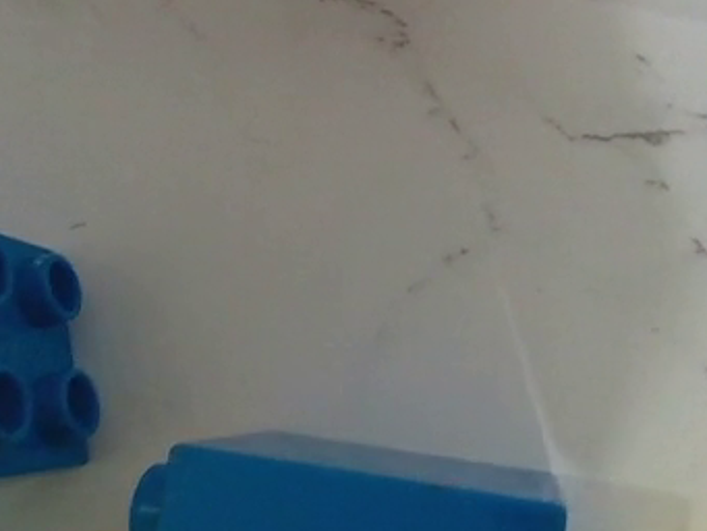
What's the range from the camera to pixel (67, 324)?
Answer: 4.7 inches.
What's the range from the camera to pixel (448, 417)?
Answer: 4.2 inches.
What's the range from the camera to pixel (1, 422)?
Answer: 3.8 inches.
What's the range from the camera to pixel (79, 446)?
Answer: 4.4 inches.
